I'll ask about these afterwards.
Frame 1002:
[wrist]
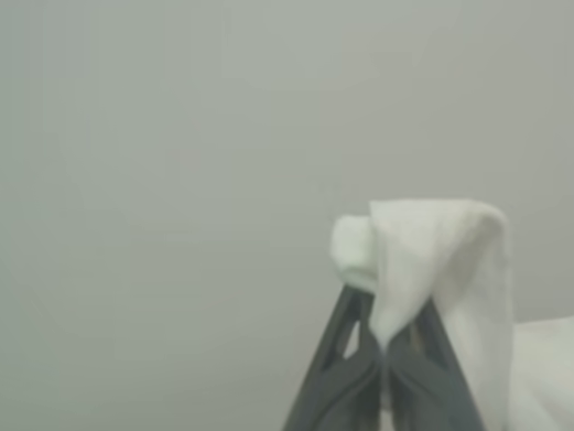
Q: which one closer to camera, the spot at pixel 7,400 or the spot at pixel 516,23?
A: The spot at pixel 516,23 is nearer.
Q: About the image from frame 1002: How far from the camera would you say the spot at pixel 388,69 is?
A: The spot at pixel 388,69 sits about 41.8 cm away.
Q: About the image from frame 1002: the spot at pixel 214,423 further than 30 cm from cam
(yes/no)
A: Yes
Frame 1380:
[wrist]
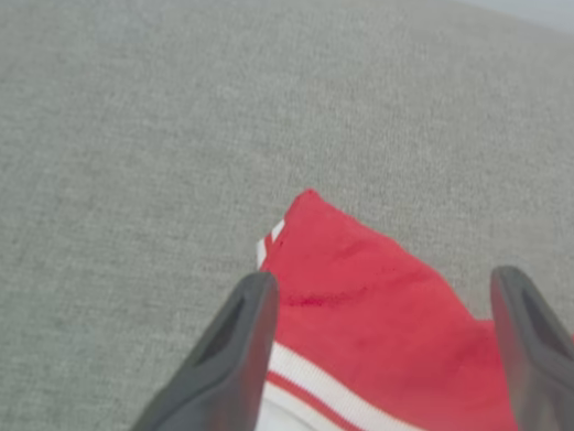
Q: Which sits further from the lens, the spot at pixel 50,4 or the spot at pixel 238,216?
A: The spot at pixel 50,4 is the more distant one.
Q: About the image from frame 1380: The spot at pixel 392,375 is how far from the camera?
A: Depth: 18.7 cm.
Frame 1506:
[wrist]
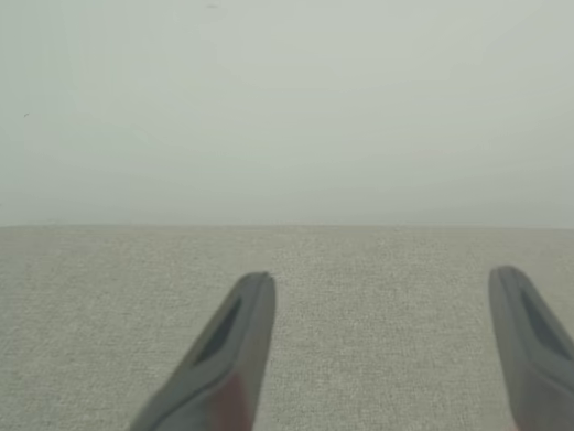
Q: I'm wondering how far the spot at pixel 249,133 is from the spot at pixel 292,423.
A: roughly 42.6 cm
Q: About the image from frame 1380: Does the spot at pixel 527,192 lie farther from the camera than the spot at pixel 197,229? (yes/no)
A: Yes
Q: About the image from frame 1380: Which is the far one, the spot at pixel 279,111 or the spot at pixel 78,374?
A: The spot at pixel 279,111 is further.
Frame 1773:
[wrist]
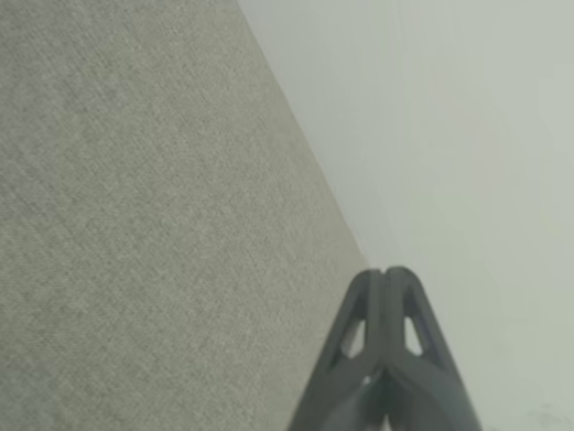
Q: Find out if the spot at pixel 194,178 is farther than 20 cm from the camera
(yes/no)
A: Yes
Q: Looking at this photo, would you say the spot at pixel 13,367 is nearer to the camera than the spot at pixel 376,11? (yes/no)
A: Yes
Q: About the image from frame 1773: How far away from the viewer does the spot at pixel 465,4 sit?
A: 54.3 cm.
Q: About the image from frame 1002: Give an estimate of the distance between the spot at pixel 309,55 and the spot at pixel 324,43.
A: roughly 1.5 cm
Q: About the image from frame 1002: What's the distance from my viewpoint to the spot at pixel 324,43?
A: It's about 41.9 cm away.
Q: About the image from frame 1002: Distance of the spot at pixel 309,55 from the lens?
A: Estimated at 42.1 cm.
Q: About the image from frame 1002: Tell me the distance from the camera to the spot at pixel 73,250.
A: The camera is 46.5 cm from the spot at pixel 73,250.
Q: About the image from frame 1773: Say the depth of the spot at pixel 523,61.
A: The spot at pixel 523,61 sits about 55.5 cm away.
